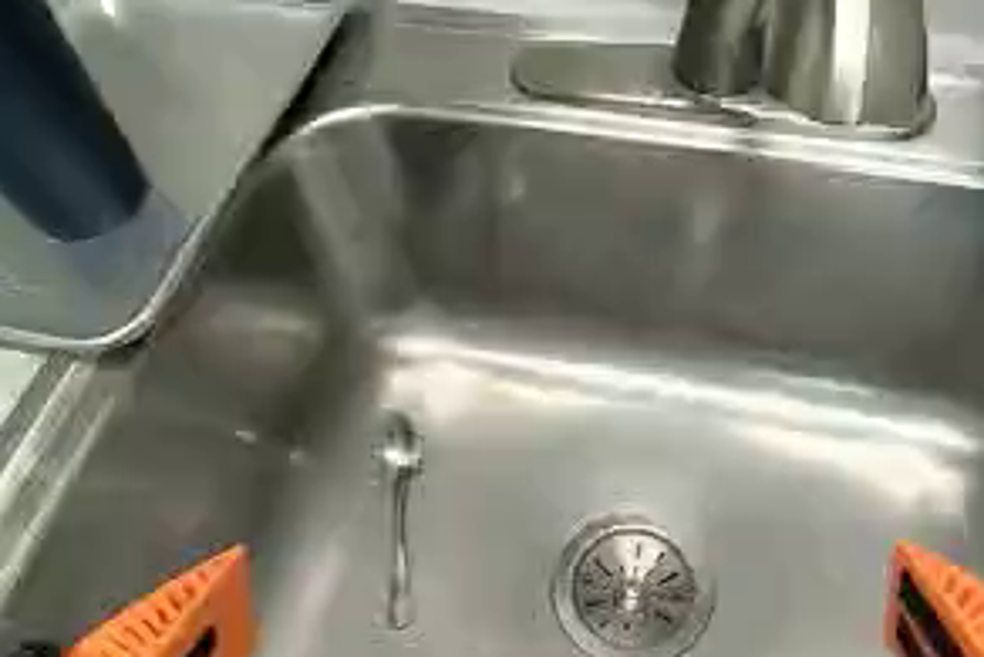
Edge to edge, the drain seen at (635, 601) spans 10.8 cm.
